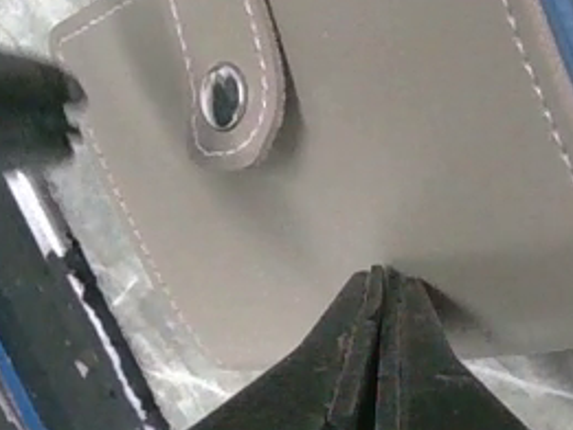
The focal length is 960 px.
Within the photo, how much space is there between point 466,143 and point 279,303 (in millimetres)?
56

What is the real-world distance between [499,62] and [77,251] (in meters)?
0.16

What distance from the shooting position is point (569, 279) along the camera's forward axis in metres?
0.12

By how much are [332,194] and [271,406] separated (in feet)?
0.19

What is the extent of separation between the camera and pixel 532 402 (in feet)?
0.52

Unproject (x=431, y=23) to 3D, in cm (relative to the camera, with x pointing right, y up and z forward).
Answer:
(1.8, 2.4, 11.8)

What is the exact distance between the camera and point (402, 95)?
126 mm

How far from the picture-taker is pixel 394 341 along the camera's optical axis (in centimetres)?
10.9

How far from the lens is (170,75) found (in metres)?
0.16

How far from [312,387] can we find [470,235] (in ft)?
0.14

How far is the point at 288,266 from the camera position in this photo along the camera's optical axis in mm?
160

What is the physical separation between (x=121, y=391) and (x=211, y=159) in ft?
0.42

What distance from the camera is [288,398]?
9.4cm

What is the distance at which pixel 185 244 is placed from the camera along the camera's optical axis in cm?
17.7

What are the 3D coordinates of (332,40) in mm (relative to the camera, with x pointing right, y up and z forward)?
(7, 24, 131)

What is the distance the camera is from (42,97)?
11.6cm

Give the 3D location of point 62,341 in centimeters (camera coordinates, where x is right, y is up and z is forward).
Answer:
(-6.0, -3.4, 27.2)
